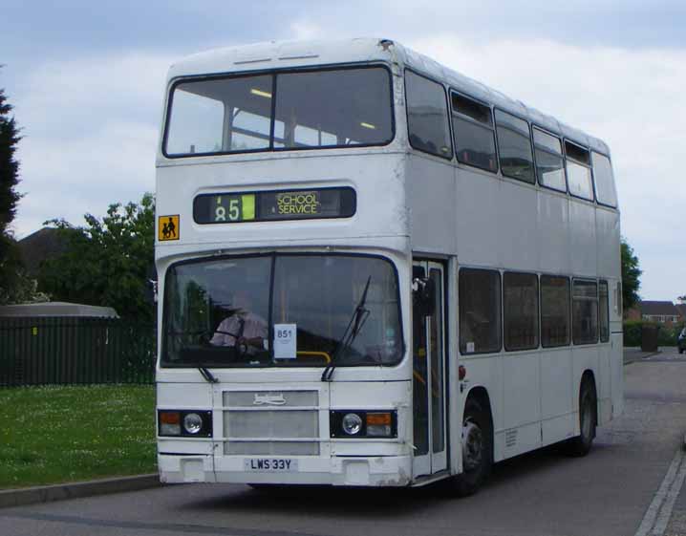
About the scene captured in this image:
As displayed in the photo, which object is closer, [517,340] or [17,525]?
[17,525]

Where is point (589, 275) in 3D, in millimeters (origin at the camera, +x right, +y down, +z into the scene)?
(3514, 109, 18172)

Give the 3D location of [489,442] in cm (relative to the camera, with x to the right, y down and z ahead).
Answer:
(157, 188, 1365)

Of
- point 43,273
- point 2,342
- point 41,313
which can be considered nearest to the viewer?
point 2,342

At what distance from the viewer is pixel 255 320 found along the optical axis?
11641 mm

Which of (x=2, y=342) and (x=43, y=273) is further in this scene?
(x=43, y=273)

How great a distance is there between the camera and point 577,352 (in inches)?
690

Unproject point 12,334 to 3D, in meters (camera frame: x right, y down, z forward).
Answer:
(-8.06, 1.63, 31.06)

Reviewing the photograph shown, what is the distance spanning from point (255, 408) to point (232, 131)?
2684mm

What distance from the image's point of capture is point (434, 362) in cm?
1238

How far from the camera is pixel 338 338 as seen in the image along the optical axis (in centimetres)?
1137

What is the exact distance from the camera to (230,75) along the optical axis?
40.4 feet

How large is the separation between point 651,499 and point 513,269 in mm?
3064

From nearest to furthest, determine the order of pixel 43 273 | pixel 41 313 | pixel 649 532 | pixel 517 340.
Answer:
1. pixel 649 532
2. pixel 517 340
3. pixel 41 313
4. pixel 43 273

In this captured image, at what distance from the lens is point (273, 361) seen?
11.5 meters

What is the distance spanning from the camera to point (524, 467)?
54.7ft

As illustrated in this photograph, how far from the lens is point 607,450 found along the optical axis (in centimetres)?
1894

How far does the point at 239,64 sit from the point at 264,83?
0.35m

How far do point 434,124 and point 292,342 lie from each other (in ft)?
8.95

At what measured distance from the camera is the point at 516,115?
50.7ft

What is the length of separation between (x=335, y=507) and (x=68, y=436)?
6.05m

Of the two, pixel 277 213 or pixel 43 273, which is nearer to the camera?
pixel 277 213

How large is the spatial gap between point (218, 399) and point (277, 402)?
0.60 meters
